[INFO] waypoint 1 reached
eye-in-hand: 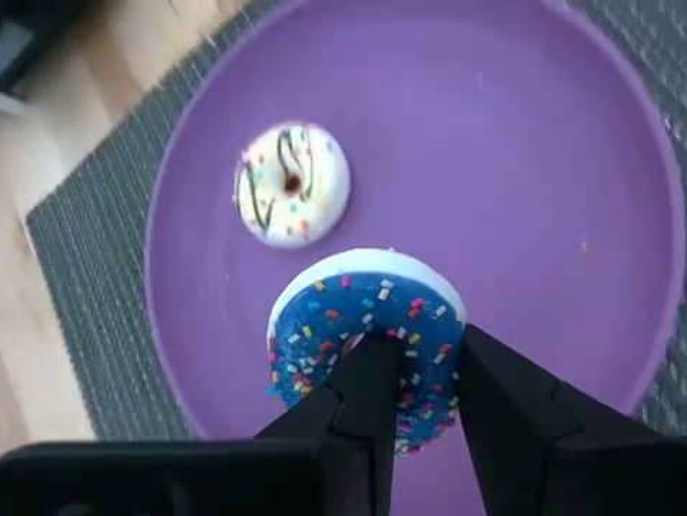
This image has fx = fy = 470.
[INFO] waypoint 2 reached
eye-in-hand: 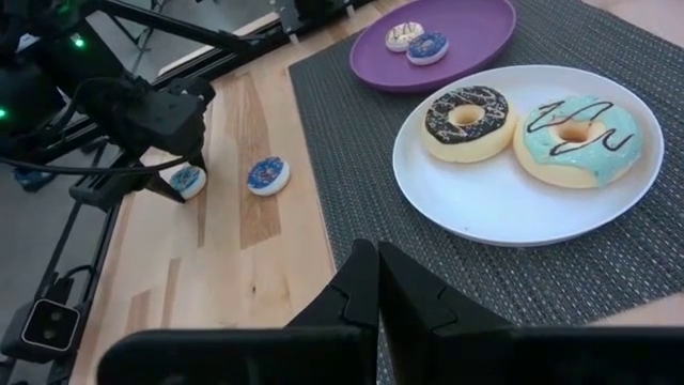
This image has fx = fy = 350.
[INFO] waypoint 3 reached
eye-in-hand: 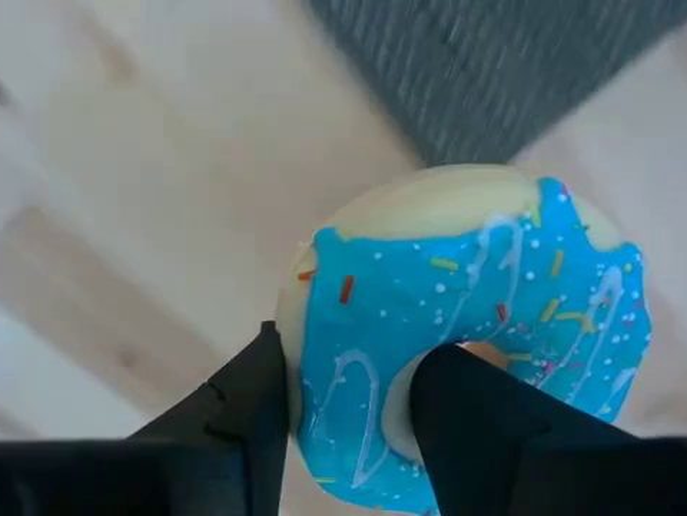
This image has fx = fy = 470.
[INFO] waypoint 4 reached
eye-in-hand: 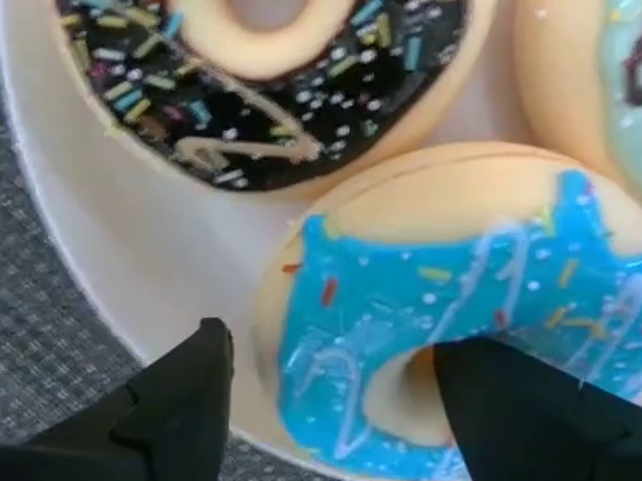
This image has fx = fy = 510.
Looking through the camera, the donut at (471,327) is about 0.086 metres away.
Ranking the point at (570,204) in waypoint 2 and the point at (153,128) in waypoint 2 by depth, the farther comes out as the point at (153,128) in waypoint 2.
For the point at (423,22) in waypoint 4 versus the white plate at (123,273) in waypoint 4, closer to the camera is the point at (423,22) in waypoint 4.
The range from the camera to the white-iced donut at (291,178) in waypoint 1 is 0.178 metres.
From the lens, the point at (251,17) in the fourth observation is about 0.084 metres away.
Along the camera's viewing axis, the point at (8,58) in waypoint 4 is 0.094 metres out.
